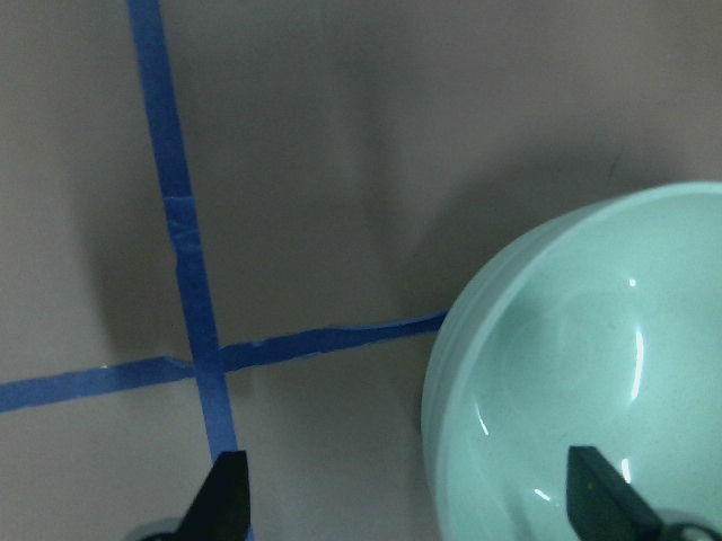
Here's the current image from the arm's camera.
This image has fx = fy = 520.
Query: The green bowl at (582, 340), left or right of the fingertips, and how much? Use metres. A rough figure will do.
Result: 0.08 m right
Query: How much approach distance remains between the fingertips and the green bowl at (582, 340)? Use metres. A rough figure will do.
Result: about 0.05 m
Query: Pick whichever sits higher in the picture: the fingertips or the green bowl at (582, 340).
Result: the green bowl at (582, 340)
